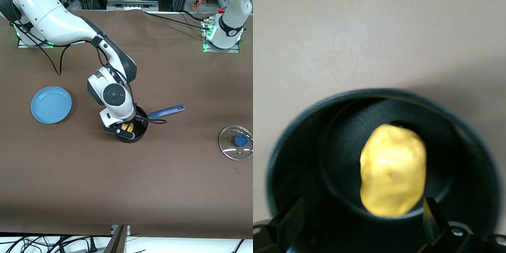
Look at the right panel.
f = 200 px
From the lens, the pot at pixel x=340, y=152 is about 22.8 centimetres away.
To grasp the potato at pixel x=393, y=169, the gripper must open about 6.3 centimetres.
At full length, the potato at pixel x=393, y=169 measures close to 8.9 centimetres.
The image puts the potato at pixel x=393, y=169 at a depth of 18.3 centimetres.
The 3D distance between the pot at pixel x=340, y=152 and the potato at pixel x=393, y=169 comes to 7.3 centimetres.
